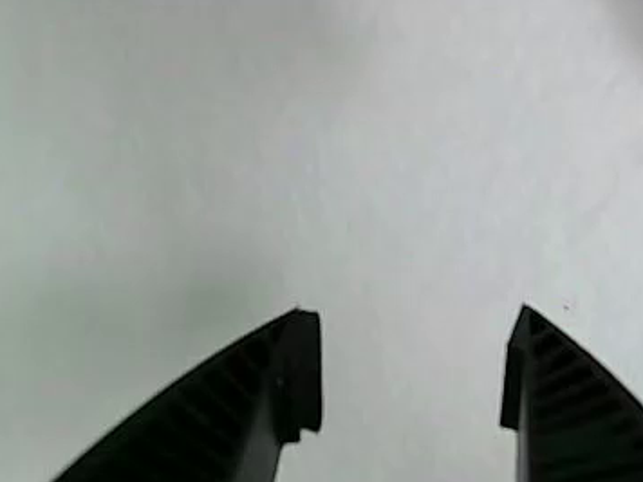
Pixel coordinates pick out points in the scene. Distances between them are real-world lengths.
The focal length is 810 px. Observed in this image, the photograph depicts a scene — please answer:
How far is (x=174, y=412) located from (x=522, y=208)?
108 mm

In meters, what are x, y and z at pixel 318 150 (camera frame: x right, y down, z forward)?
(-0.001, -0.022, 0.196)

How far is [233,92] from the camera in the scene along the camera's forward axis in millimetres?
198

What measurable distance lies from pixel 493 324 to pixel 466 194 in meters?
0.032

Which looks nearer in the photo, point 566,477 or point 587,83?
point 566,477

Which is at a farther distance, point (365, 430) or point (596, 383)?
point (365, 430)

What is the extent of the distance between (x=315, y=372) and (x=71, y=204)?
104 mm

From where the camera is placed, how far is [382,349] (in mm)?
200

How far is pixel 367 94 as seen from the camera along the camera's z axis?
19.1 centimetres

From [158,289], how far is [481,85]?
9.5cm

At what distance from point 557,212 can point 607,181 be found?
1.3 cm

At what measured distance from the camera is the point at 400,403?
20.1 cm

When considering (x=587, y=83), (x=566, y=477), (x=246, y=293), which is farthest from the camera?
(x=246, y=293)

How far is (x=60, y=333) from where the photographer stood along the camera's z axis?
0.713ft

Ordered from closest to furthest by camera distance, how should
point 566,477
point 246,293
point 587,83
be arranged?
1. point 566,477
2. point 587,83
3. point 246,293

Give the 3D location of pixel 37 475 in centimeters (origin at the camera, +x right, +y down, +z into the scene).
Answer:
(-7.6, 6.3, 22.5)

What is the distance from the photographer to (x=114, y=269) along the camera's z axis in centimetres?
21.1

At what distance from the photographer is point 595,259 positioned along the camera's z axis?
0.186 meters

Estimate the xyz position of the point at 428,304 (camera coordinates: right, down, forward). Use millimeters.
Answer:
(26, 15, 195)

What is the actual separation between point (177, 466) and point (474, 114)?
117 mm

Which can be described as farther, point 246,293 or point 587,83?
point 246,293

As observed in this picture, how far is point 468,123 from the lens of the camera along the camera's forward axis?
0.187 m

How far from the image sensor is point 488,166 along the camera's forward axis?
0.188 meters
